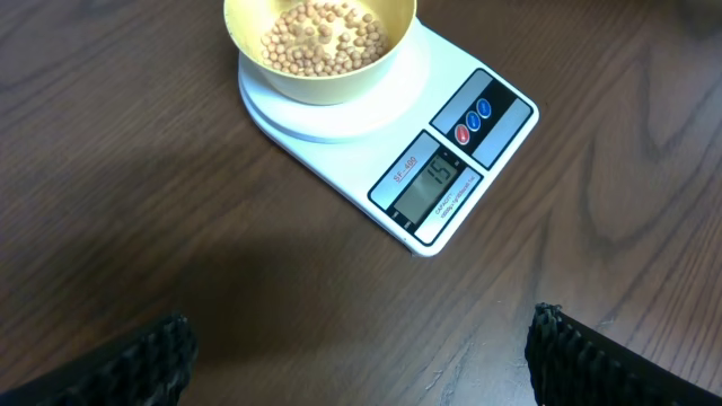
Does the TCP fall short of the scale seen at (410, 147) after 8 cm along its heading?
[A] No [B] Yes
B
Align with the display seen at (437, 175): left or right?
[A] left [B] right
B
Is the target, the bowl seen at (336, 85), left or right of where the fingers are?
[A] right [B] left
B
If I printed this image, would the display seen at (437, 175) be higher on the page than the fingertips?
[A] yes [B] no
A
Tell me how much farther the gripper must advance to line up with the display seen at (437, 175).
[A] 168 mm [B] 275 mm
A
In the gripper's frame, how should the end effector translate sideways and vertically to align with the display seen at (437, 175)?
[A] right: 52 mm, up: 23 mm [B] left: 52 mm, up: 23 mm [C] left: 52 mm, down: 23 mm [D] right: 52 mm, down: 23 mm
D
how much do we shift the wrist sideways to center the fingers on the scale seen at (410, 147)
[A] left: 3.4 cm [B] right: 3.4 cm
B
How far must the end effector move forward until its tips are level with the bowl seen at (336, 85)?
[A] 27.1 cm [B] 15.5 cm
B
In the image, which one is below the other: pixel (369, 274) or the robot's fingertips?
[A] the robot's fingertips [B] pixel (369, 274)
A
